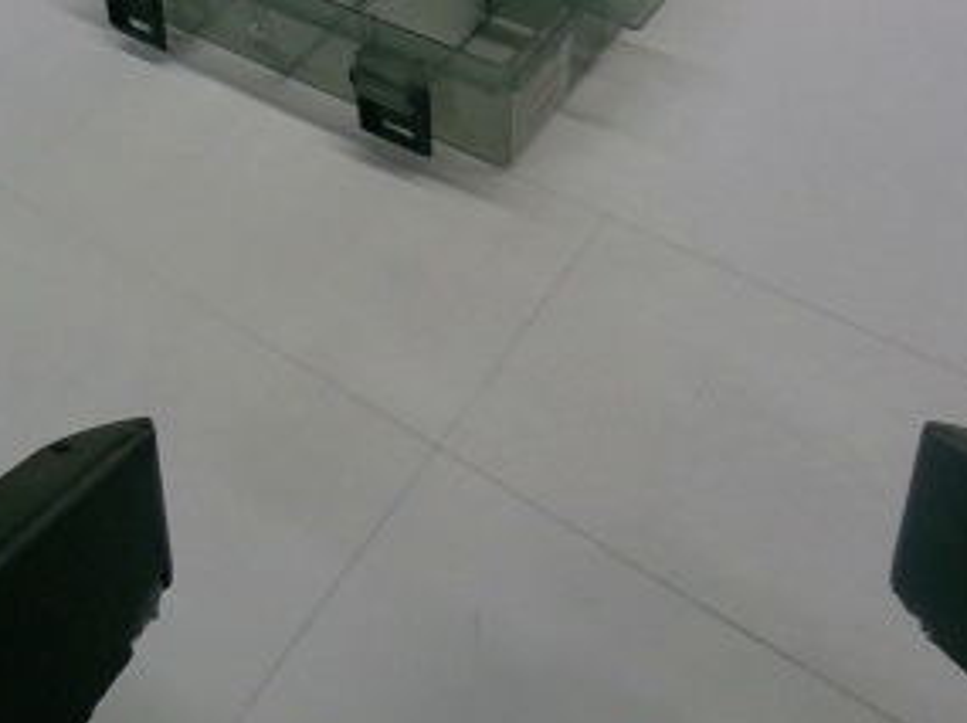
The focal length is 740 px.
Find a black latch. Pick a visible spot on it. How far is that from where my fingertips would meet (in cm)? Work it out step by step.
Where the fingertips would meet: pixel (518, 449), depth ≈ 11.2 cm
Black latch: pixel (388, 79), depth ≈ 22.1 cm
Forward = object depth - fingertip depth = 22.1 - 11.2 = 10.9 cm
Right of the fingertips ≈ -3.0 cm
Down from the fingertips ≈ -10.5 cm
Total distance = sqrt(forward^2 + right^2 + down^2) = sqrt(10.9^2 + (-3.0)^2 + (-10.5)^2) = 15.4 cm
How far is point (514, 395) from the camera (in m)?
0.205
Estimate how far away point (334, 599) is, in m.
0.183
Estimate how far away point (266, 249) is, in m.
0.234
